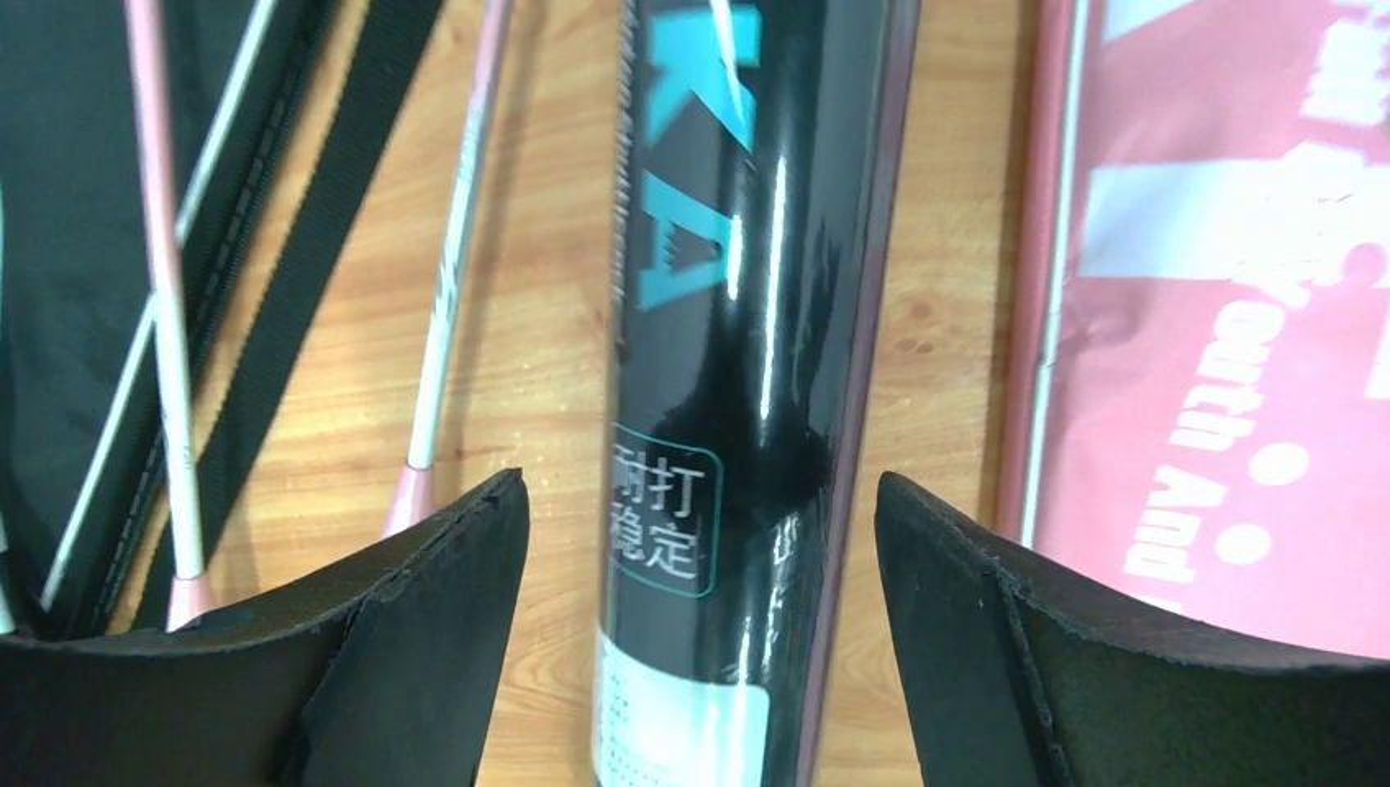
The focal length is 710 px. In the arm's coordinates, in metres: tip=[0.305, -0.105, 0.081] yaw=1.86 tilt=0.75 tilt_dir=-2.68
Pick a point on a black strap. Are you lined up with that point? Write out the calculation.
Black strap: at (369, 118)
Going straight down, the gripper lands at: (701, 483)
Offset right in the image ≈ -0.114 m
Offset up in the image ≈ 0.090 m
Image right, in the arm's axes = (cos(yaw), sin(yaw)) = (cos(1.86), sin(1.86)) = (-0.285, 0.958)
Image up, in the arm's axes = (-sin(yaw), cos(yaw)) = (-0.958, -0.285)
Move = offset right * image right + offset up * image up = -0.114 * (-0.285, 0.958) + 0.090 * (-0.958, -0.285) = (-0.054, -0.135) m
Target = tip + move = (0.305, -0.105) + (-0.054, -0.135) = (0.251, -0.240) m
Distance to move = sqrt((-0.054)^2 + (-0.135)^2) = 0.145 m
Lined up (within 0.02 m)? 0.145 >= 0.02, so no
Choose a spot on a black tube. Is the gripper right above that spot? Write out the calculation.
Black tube: at (764, 82)
Going straight down, the gripper lands at: (701, 483)
Offset right in the image ≈ 0.013 m
Offset up in the image ≈ 0.073 m
Image right, in the arm's axes = (cos(yaw), sin(yaw)) = (cos(1.86), sin(1.86)) = (-0.285, 0.958)
Image up, in the arm's axes = (-sin(yaw), cos(yaw)) = (-0.958, -0.285)
Move = offset right * image right + offset up * image up = 0.013 * (-0.285, 0.958) + 0.073 * (-0.958, -0.285) = (-0.074, -0.008) m
Target = tip + move = (0.305, -0.105) + (-0.074, -0.008) = (0.231, -0.113) m
Distance to move = sqrt((-0.074)^2 + (-0.008)^2) = 0.074 m
Lined up (within 0.02 m)? 0.074 >= 0.02, so no
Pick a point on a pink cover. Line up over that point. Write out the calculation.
Pink cover: at (1208, 430)
Going straight down, the gripper lands at: (701, 483)
Offset right in the image ≈ 0.127 m
Offset up in the image ≈ 0.006 m
Image right, in the arm's axes = (cos(yaw), sin(yaw)) = (cos(1.86), sin(1.86)) = (-0.285, 0.958)
Image up, in the arm's axes = (-sin(yaw), cos(yaw)) = (-0.958, -0.285)
Move = offset right * image right + offset up * image up = 0.127 * (-0.285, 0.958) + 0.006 * (-0.958, -0.285) = (-0.042, 0.120) m
Target = tip + move = (0.305, -0.105) + (-0.042, 0.120) = (0.263, 0.015) m
Distance to move = sqrt((-0.042)^2 + 0.120^2) = 0.127 m
Lined up before the move (within 0.02 m)? 0.127 >= 0.02, so no
